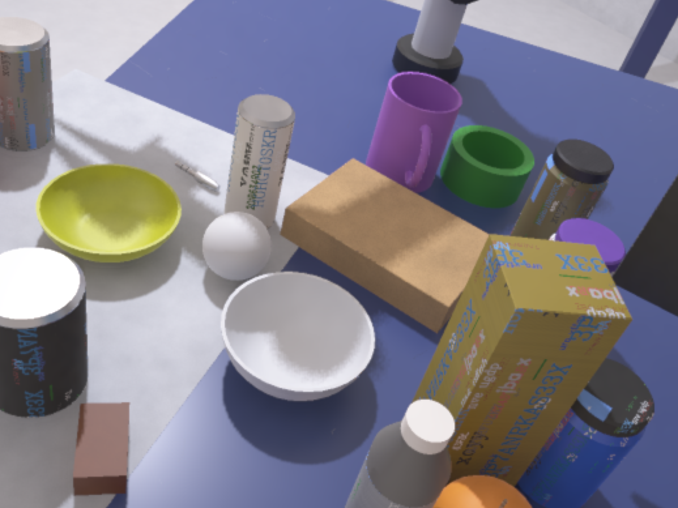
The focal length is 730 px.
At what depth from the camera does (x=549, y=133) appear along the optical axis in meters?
1.01

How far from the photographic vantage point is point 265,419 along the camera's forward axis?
579 mm

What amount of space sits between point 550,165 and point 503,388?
1.062ft

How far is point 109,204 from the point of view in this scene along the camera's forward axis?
0.71 m

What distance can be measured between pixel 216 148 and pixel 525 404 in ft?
1.57

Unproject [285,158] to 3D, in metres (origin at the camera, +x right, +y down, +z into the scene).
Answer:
(-0.051, -0.090, 0.687)

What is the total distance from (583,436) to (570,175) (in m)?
0.29

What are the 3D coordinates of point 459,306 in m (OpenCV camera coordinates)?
(0.084, 0.037, 0.513)

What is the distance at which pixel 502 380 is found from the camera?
0.47 m

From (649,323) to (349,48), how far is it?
0.58 m

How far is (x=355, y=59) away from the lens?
105.3cm

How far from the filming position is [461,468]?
0.55m

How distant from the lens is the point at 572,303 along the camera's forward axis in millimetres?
439

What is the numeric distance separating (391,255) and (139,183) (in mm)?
259

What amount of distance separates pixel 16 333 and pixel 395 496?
263mm

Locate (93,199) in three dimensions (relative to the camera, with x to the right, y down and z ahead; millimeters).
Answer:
(-241, -54, 707)

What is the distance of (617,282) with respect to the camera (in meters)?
0.56

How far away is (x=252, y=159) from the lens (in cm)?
66.9
